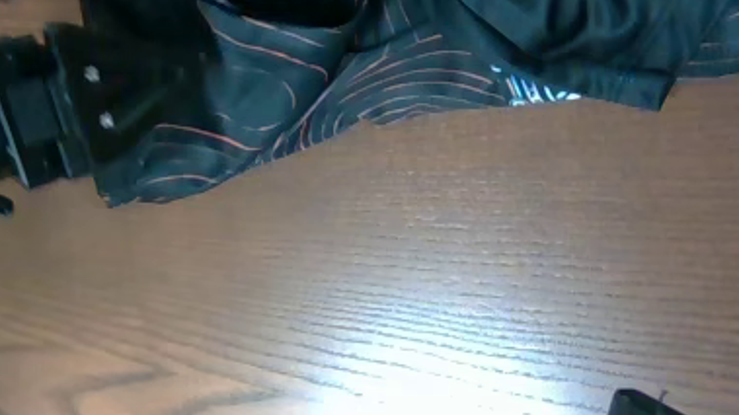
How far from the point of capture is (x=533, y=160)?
0.312 metres

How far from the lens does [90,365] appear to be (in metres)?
0.422

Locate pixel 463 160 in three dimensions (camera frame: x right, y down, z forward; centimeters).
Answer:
(4.5, -2.3, 32.4)

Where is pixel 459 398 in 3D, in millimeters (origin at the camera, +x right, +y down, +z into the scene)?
(45, 97, 330)

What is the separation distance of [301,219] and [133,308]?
0.141 meters

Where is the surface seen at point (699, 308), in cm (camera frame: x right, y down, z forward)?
(14.0, 4.4, 29.1)

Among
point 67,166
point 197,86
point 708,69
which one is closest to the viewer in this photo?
point 67,166

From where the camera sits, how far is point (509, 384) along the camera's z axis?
32.1 cm

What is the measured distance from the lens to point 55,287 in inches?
16.99

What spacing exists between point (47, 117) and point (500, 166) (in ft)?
0.685

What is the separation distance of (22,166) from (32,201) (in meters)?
0.212

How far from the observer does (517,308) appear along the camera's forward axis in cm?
31.7

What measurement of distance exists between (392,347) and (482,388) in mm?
49

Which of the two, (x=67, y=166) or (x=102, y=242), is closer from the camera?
(x=67, y=166)

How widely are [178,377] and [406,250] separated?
0.577ft

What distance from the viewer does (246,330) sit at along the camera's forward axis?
0.374 m

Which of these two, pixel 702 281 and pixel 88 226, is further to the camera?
pixel 88 226

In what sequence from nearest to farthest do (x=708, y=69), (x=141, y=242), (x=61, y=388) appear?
(x=708, y=69) → (x=141, y=242) → (x=61, y=388)

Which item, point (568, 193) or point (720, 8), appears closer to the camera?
point (720, 8)

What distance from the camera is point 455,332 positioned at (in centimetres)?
32.9

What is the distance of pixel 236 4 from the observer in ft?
1.132

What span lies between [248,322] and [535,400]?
164 millimetres

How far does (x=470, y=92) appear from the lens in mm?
315
